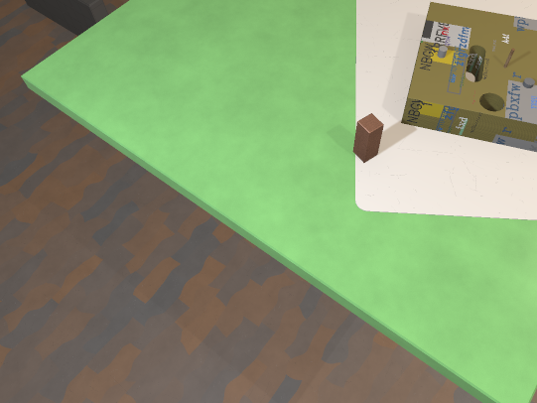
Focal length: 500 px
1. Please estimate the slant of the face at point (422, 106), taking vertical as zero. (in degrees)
1 degree
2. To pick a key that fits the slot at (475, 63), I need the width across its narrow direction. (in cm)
2.2 cm
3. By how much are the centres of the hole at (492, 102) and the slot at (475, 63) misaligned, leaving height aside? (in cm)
7.2 cm
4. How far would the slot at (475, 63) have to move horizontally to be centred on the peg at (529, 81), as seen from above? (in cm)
7.4 cm
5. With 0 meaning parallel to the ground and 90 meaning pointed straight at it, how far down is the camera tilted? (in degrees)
59 degrees
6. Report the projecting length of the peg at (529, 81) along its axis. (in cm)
0.6 cm
